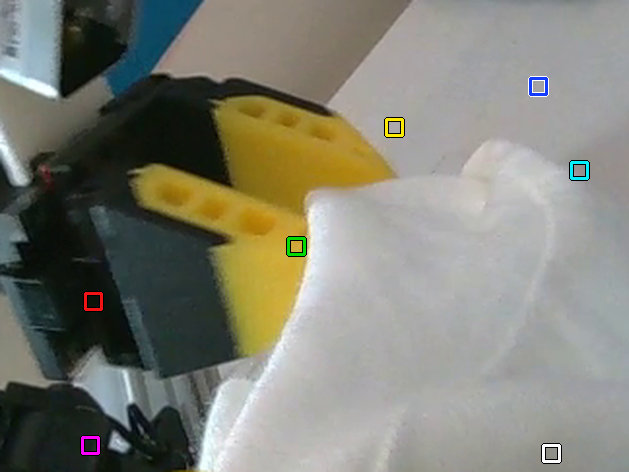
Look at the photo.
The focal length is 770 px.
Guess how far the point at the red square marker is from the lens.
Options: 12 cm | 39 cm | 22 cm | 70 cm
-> 22 cm
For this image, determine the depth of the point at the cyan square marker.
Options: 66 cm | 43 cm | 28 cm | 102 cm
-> 43 cm
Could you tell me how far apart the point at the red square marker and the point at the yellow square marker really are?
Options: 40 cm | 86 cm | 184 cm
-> 40 cm
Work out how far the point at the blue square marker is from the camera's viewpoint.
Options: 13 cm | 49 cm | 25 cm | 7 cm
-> 49 cm
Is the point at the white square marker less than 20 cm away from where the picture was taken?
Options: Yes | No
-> Yes
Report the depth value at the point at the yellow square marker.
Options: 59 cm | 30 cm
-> 59 cm
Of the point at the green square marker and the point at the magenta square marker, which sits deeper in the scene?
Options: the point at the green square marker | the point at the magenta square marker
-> the point at the magenta square marker
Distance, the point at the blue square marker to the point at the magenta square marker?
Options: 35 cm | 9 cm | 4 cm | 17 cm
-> 35 cm
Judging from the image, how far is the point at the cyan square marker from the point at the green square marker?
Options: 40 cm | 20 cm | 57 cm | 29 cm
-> 29 cm
